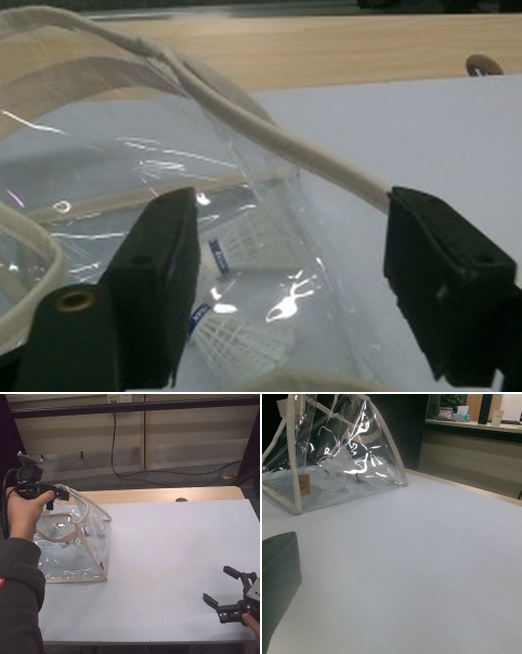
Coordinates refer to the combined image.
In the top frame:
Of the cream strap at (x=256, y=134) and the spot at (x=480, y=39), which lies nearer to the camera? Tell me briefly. The nearer one is the cream strap at (x=256, y=134).
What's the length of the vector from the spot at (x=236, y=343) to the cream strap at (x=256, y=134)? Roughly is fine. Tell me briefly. approx 188 mm
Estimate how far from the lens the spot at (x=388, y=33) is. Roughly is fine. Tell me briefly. Estimated at 485 mm.
